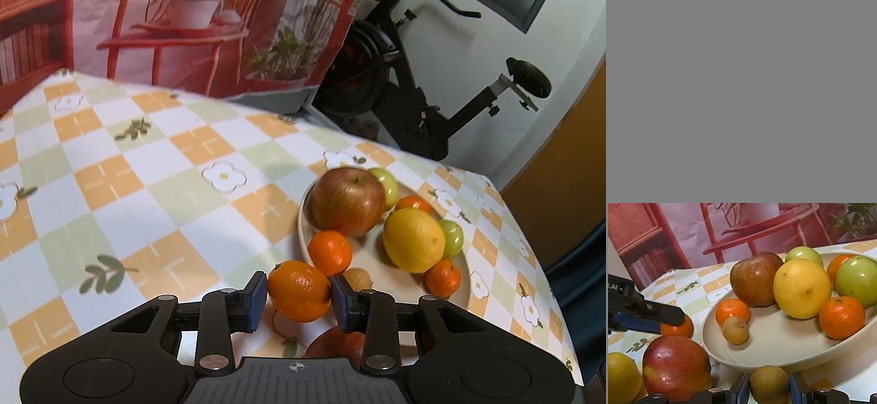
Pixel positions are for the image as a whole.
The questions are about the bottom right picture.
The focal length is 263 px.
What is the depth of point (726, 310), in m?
0.277
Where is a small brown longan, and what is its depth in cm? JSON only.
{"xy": [769, 386], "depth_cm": 12.8}
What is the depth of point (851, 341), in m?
0.174
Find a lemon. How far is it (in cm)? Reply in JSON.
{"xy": [614, 383], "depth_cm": 21.8}
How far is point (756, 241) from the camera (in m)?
0.922
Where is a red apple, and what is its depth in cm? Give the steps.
Pixel: (755, 279)
Edges: (749, 306), (759, 253)
Apparent size = √((759 − 749)² + (306 − 253)²) = 54 px
Actual size ≈ 6.1 cm
Distance = focal length × actual size ÷ apparent size = 263 × 6.1 ÷ 54 = 29.7 cm
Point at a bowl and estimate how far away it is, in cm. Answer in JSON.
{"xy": [852, 342], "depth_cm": 17.5}
